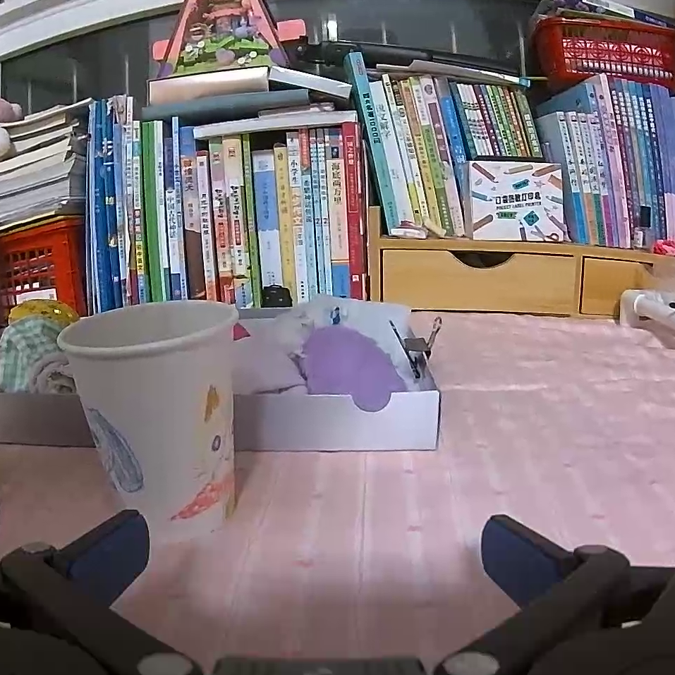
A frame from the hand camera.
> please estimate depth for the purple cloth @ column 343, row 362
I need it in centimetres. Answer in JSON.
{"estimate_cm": 30.2}
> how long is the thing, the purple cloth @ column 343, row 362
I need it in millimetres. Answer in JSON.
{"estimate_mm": 64}
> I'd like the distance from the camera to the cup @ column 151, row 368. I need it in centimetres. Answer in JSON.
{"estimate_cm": 17.7}
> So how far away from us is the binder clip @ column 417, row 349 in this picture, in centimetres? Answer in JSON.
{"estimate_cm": 34.8}
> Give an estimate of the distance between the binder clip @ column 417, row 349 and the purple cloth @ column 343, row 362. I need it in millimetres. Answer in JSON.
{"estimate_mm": 70}
